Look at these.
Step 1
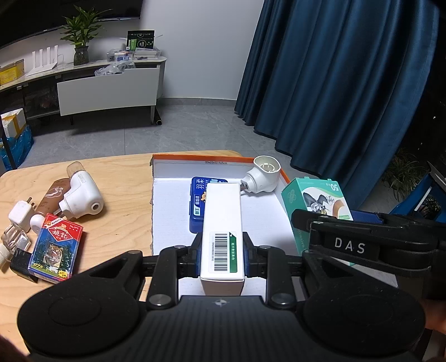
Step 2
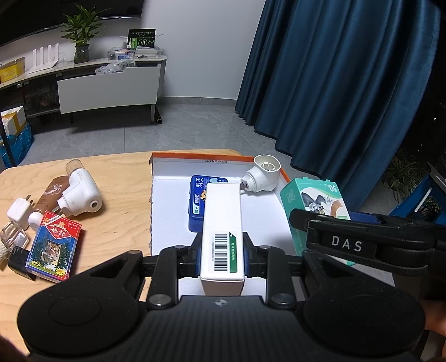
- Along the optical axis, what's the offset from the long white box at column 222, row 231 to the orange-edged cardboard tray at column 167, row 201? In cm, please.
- Something like 19.2 cm.
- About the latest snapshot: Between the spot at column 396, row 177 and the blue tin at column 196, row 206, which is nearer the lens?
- The blue tin at column 196, row 206, it seems.
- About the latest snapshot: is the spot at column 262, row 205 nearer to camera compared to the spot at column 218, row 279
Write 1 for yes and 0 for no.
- 0
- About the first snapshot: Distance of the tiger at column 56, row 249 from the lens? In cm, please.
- It's 18.7 cm away.
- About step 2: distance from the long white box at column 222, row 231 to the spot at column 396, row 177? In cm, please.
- Looks like 198.7 cm.
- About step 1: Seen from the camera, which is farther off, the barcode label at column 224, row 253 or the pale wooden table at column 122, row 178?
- The pale wooden table, by depth.
